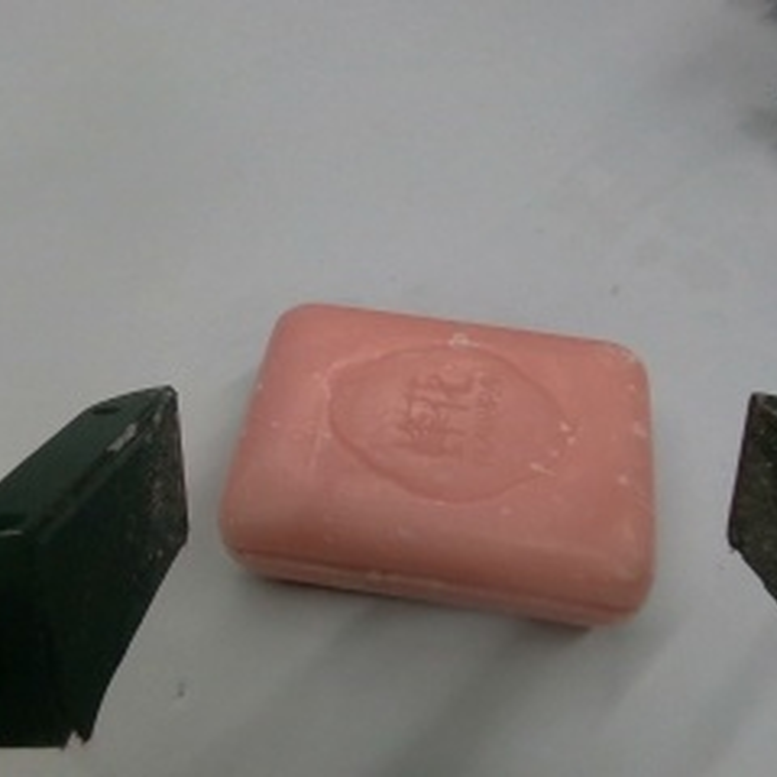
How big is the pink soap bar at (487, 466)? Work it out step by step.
Actual size ≈ 7.4 cm
Opposite edges: (244, 430), (653, 492)
Apparent size = √((653 − 244)² + (492 − 430)²) = 414 px
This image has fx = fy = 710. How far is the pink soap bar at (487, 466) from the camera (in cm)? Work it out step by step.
Distance = focal length × actual size / apparent size = 710 × 7.4 / 414 = 12.7 cm
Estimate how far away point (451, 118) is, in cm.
22.1
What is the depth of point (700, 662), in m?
0.134
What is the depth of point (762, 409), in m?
0.089
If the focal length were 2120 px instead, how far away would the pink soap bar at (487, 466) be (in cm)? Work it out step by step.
Distance = focal length × actual size / apparent size = 2120 × 7.4 / 414 = 37.9 cm
